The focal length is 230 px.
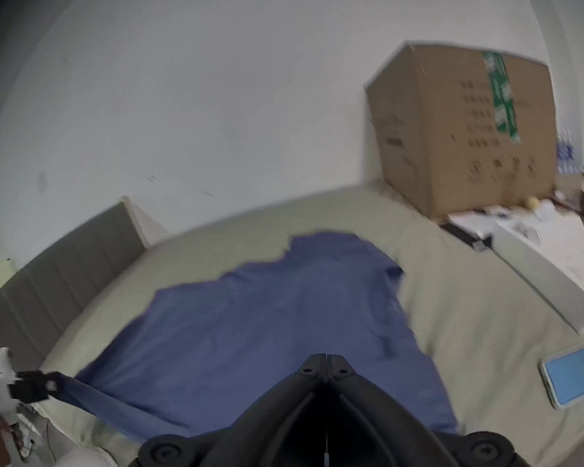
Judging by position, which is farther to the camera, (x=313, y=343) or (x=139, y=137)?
(x=139, y=137)

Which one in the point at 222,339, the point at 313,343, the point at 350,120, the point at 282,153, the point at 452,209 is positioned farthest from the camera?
the point at 282,153

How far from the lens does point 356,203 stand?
845mm

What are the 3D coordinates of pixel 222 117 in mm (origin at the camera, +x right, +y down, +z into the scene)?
(-369, -601, 1090)

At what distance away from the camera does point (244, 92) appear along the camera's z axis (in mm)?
1031

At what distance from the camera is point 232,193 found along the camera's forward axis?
124.9cm

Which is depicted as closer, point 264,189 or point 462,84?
point 462,84

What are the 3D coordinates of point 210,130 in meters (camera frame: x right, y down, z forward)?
(-0.439, -0.544, 1.121)

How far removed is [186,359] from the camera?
344mm

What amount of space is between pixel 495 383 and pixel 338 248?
41.4 centimetres

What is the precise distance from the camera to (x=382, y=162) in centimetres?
103.8

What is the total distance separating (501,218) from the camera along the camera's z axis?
0.434m

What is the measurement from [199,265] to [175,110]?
92.1 cm

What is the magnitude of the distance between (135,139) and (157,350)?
131.3cm

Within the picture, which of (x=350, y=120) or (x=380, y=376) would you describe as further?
(x=350, y=120)

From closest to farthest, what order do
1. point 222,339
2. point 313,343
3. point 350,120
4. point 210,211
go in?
point 313,343
point 222,339
point 350,120
point 210,211

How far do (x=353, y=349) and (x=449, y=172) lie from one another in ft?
1.689

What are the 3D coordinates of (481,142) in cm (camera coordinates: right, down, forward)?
(48.7, -26.4, 44.9)

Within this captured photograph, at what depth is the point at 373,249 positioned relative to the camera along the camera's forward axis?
48.0cm

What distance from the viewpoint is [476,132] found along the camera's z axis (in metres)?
0.442

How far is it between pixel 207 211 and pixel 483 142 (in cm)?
131.2

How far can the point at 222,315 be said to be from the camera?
0.432 metres

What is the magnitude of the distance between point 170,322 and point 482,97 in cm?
95.5
